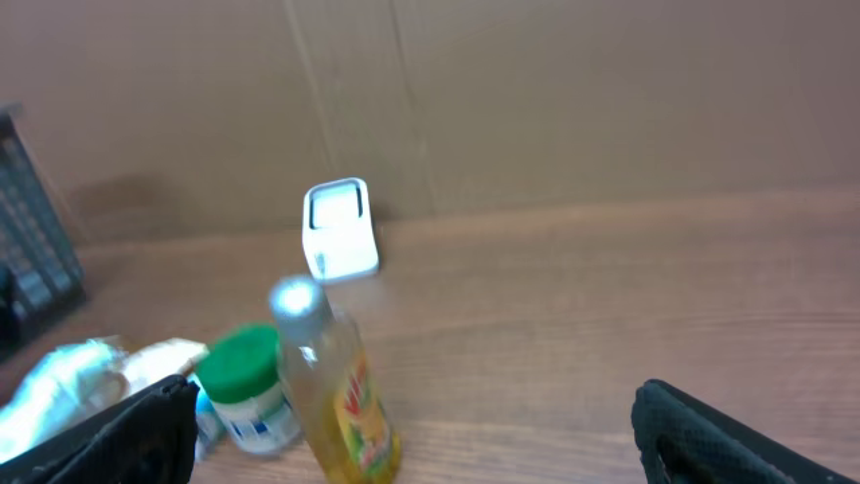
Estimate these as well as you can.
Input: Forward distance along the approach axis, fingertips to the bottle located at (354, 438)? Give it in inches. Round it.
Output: Approximately 5in
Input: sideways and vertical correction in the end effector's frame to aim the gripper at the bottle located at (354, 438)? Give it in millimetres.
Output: Left 45mm, then down 152mm
